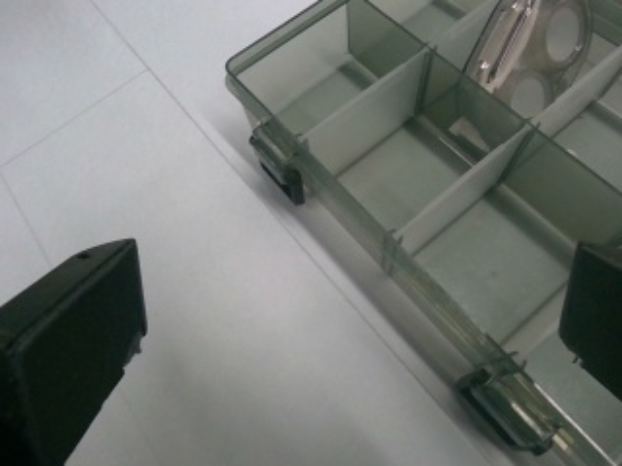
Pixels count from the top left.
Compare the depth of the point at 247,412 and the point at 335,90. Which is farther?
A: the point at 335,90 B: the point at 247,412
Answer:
A
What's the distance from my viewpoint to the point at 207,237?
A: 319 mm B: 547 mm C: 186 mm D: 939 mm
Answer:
C
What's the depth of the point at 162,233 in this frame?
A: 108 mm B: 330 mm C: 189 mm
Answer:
C
